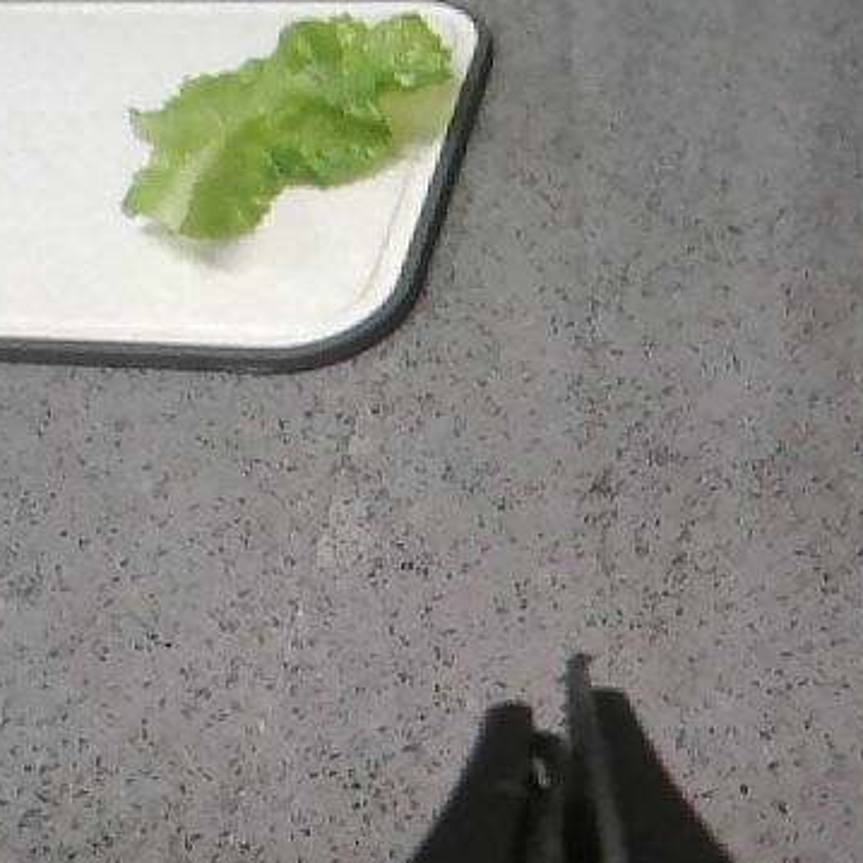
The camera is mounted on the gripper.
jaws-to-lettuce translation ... left by 9.9 centimeters, up by 3.6 centimeters and forward by 38.9 centimeters
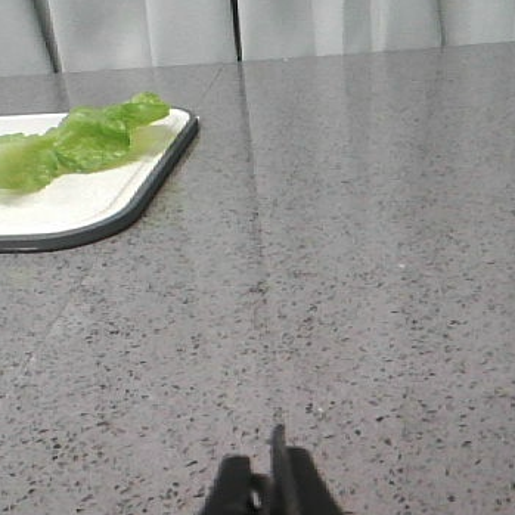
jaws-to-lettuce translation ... left by 10.8 centimeters, up by 1.0 centimeters and forward by 37.2 centimeters
